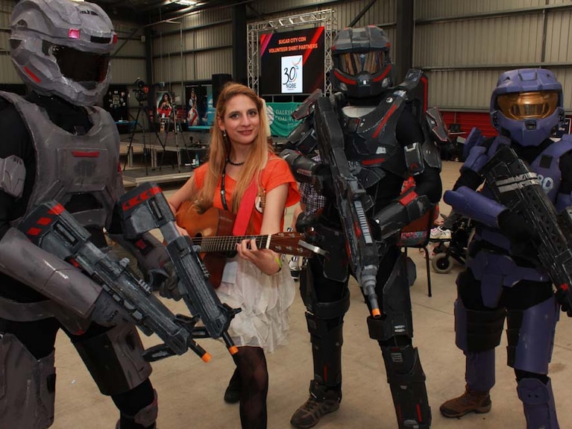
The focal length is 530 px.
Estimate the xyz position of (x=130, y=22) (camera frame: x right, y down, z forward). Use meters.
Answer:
(-6.36, -7.85, 21.77)

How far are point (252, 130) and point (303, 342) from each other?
6.43ft

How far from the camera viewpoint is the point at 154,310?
65.7 inches

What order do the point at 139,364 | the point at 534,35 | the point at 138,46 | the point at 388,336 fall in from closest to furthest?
the point at 139,364, the point at 388,336, the point at 534,35, the point at 138,46

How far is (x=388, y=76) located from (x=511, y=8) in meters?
11.5

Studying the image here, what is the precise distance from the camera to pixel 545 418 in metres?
2.32

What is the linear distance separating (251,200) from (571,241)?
4.47 ft

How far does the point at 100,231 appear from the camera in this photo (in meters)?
1.96

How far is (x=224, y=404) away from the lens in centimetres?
303

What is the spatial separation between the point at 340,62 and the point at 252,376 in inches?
57.8

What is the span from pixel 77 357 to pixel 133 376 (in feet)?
6.24

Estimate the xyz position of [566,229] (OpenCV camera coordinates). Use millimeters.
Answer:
(1177, 63, 2220)

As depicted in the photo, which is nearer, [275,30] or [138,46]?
[275,30]

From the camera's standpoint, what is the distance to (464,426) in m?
2.76

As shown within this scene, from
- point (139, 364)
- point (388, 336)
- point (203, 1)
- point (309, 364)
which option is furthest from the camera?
point (203, 1)

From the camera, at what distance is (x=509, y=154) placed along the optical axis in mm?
2357

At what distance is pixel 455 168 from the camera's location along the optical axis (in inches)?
479

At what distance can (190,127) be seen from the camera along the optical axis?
59.9ft

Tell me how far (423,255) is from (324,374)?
3443 mm

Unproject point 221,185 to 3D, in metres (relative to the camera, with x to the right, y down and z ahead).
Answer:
(-0.29, -0.13, 2.44)

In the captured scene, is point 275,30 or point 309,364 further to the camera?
point 275,30

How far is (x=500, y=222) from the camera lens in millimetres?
2318

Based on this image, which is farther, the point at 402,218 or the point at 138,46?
the point at 138,46
